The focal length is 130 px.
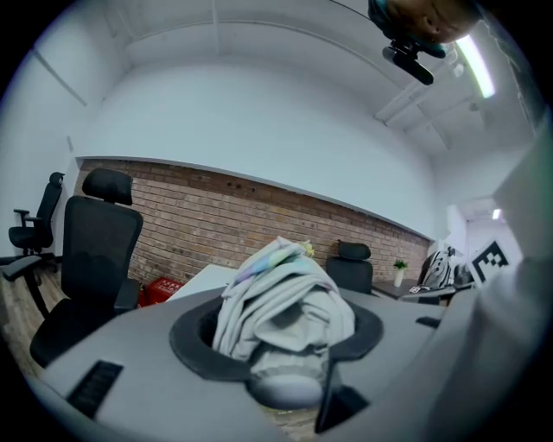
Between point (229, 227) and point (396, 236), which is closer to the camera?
point (229, 227)

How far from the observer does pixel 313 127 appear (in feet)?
3.263

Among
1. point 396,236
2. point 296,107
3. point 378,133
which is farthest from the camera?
point 396,236

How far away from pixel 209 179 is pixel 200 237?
0.467 metres

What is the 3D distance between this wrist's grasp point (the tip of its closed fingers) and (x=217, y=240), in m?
0.939

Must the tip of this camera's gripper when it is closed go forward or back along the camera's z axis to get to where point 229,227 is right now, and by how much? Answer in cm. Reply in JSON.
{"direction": "forward", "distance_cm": 84.3}

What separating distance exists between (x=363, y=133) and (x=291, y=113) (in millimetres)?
832

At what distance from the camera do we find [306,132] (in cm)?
97.7

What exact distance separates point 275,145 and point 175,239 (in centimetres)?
106.0

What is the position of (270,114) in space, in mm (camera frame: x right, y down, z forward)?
(-46, -904, 930)

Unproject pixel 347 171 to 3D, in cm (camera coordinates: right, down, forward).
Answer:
(63.2, -43.6, 103.2)

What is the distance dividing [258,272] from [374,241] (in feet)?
5.236

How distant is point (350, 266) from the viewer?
98.1 cm

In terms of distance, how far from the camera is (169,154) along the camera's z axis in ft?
2.515

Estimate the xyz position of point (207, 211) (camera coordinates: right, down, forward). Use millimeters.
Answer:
(-523, -66, 931)

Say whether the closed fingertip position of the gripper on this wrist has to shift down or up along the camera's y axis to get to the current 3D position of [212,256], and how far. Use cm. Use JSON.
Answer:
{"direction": "down", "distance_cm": 22.1}

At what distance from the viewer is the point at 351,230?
116.3 centimetres

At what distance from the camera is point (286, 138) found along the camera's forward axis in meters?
0.940

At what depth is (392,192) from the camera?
1.155 metres

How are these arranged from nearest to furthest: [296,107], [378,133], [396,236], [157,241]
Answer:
[157,241], [296,107], [378,133], [396,236]

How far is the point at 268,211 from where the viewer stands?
3.345 ft

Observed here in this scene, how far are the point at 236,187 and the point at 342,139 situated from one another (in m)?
1.077

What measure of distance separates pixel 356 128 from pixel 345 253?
4.290 ft

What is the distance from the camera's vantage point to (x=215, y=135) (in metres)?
0.840

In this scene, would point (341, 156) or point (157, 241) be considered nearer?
point (157, 241)

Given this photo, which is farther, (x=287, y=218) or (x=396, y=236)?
(x=396, y=236)

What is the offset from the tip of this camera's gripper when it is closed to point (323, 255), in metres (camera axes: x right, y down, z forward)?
(0.404, 0.250, 0.973)
